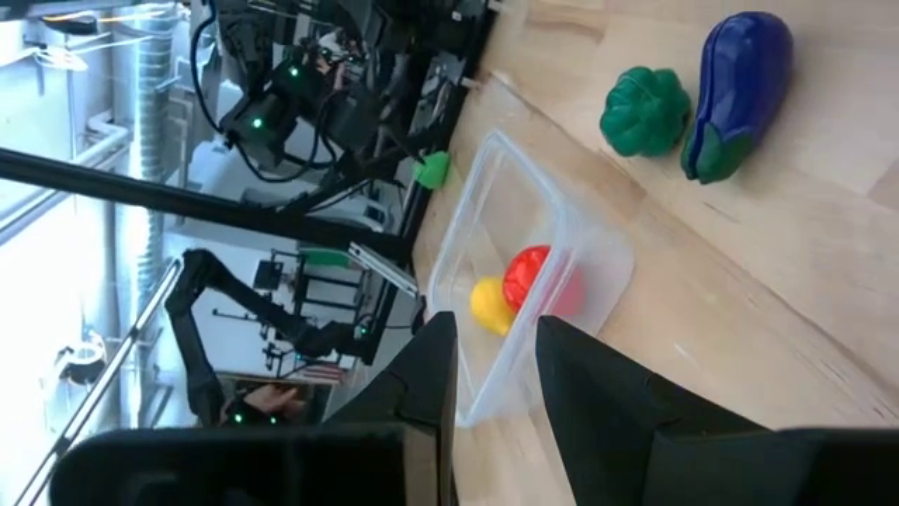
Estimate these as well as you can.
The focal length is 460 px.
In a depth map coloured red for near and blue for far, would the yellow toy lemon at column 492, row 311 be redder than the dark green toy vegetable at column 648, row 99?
no
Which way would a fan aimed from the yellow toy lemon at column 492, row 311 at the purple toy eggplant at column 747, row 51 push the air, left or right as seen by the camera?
right
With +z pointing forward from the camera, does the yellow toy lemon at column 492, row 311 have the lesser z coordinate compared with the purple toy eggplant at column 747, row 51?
no
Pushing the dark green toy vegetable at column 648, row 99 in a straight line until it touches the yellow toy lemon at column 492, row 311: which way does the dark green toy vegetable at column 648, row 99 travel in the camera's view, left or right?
left
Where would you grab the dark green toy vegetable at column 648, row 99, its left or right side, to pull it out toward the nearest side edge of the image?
right
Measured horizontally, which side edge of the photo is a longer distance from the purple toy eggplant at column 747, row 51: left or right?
left
